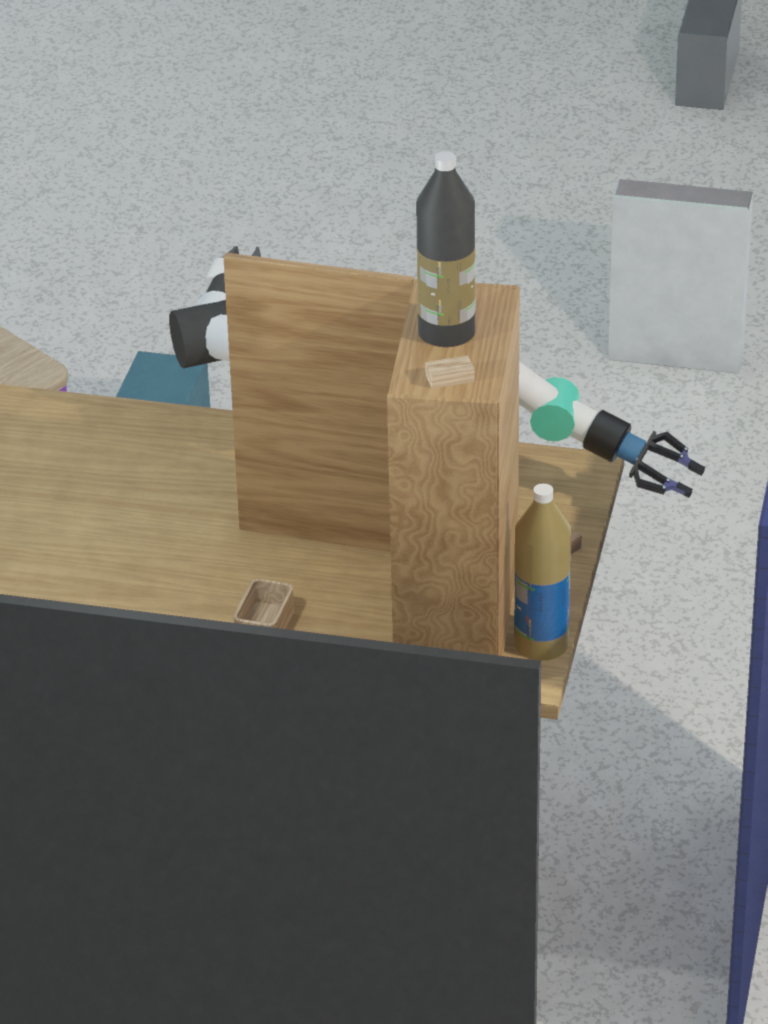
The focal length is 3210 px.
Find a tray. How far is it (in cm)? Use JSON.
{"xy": [266, 604], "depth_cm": 527.3}
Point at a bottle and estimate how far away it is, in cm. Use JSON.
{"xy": [445, 257], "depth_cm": 479.0}
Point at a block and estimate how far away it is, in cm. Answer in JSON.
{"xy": [449, 372], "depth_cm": 479.4}
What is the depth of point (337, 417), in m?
5.238
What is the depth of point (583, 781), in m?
6.062
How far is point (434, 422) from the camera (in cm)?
480.3
